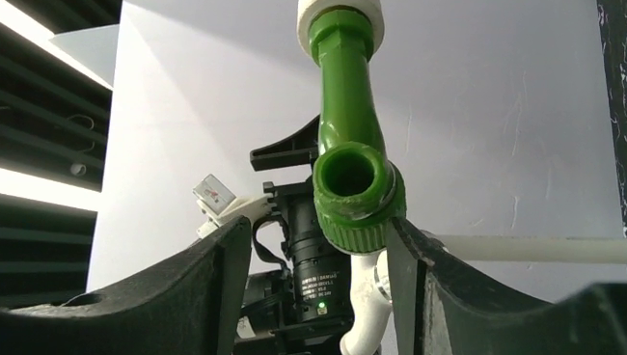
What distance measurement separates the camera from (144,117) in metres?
0.875

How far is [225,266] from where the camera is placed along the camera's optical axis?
0.114 m

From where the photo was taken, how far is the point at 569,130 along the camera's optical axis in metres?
0.706

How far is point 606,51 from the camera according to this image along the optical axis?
651 millimetres

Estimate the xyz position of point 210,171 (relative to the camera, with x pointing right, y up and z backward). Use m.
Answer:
(-0.197, 0.012, -0.821)

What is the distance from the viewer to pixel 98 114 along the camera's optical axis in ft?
8.468

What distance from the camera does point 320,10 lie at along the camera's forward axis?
168 millimetres

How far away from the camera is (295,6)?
2.807 feet

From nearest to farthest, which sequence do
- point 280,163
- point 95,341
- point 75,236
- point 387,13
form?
1. point 95,341
2. point 280,163
3. point 387,13
4. point 75,236

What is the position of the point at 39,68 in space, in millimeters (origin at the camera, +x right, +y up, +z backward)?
(-1428, 566, -2252)

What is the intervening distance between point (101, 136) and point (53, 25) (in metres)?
0.649

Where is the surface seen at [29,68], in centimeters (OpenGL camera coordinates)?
(-143.6, 55.5, -219.0)

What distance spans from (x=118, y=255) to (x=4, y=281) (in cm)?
166.3

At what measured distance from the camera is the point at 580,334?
3.7 cm

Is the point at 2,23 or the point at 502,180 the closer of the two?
the point at 502,180

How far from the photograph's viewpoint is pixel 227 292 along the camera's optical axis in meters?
0.116

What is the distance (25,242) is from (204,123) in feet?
5.924

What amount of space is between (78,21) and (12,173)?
3.049 ft

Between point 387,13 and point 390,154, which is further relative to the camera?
point 387,13

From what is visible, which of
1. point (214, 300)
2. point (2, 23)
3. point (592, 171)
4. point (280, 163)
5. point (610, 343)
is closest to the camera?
point (610, 343)

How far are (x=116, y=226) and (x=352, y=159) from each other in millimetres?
815

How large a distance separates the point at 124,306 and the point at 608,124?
31.12 inches

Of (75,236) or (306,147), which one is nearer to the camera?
(306,147)
